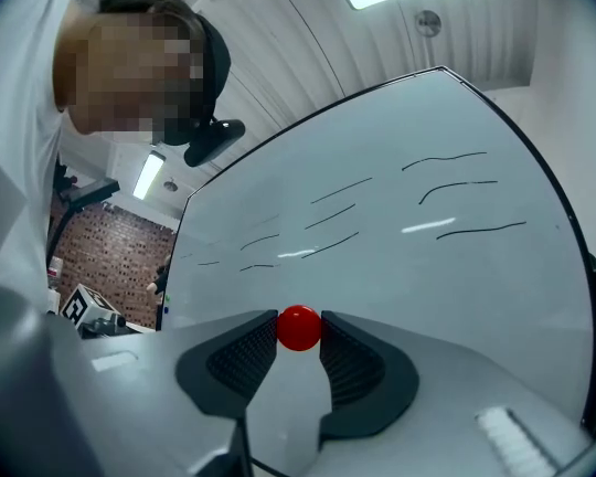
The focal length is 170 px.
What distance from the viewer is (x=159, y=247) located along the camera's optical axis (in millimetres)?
2837

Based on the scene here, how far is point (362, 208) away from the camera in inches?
11.12

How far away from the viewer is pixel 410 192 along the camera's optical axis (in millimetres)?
243

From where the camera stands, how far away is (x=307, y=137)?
1.429 feet

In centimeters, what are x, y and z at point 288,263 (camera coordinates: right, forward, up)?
(-1.9, 32.8, -4.9)

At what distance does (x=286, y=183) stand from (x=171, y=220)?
3.873m

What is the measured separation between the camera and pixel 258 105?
1415mm

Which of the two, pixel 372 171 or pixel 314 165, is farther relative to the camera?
pixel 314 165

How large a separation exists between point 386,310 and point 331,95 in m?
1.928

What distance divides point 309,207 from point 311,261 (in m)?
0.117

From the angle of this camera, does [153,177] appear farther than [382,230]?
Yes

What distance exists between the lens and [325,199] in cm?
33.2

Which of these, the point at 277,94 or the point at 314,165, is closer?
the point at 314,165

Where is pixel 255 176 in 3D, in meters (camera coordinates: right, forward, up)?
(-0.137, 0.506, 0.200)

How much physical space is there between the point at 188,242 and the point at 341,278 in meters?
0.660

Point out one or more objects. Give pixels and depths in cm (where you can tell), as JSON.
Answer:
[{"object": "red magnet", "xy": [299, 325]}, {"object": "brick wall", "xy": [109, 254]}, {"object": "whiteboard", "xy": [417, 260], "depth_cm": 21.0}]

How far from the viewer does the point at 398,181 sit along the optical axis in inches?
10.20

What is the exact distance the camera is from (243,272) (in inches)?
15.33
